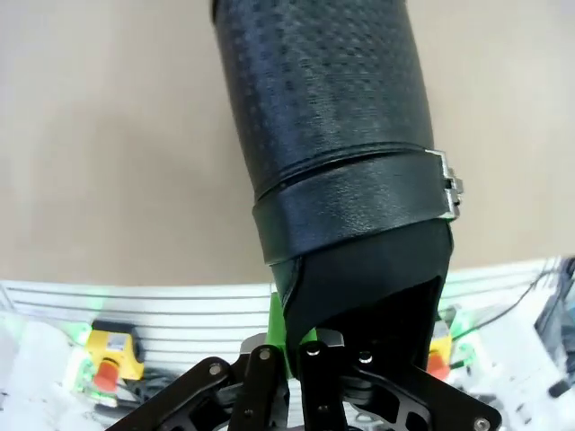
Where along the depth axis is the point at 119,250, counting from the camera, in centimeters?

21.8

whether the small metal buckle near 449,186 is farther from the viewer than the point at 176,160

no

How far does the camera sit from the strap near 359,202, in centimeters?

8.4

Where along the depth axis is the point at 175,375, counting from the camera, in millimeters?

520

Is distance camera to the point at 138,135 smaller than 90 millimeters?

no

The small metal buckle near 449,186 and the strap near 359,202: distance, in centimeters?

3.5

